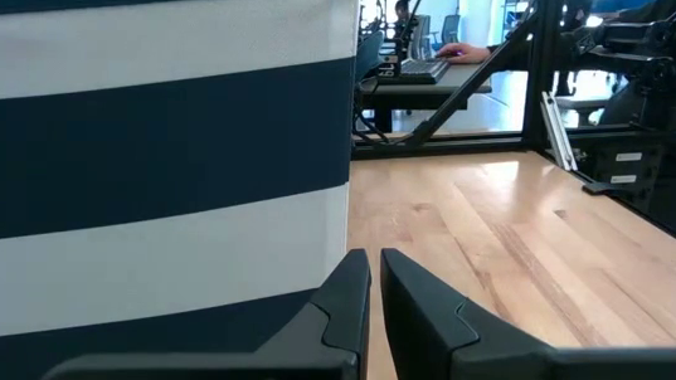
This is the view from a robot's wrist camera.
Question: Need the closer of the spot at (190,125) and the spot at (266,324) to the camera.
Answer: spot at (190,125)

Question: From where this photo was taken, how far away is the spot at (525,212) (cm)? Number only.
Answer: 52.1

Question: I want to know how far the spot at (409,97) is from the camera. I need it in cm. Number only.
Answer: 105.0

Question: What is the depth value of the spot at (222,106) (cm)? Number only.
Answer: 16.0

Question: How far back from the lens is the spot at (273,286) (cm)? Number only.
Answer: 20.6

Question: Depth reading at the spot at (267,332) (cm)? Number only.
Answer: 21.7

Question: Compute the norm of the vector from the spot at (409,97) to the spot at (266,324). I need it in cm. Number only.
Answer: 91.8

